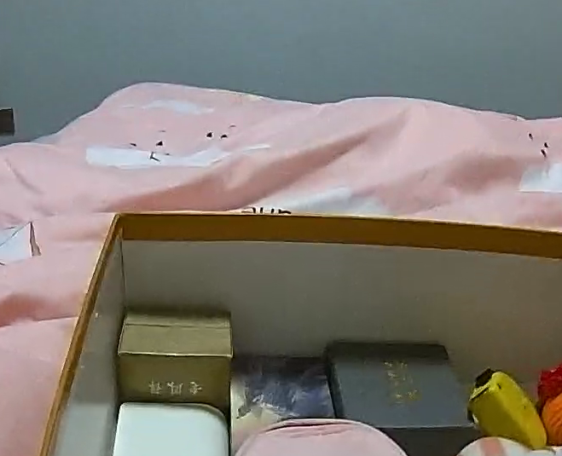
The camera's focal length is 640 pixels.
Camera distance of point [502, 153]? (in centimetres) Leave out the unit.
72.0
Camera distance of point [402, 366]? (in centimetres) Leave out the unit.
35.6
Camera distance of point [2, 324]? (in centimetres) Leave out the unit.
35.5
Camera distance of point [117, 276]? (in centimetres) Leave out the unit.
33.0
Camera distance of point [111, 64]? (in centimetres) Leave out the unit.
199.0
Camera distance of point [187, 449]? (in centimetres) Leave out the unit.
29.7
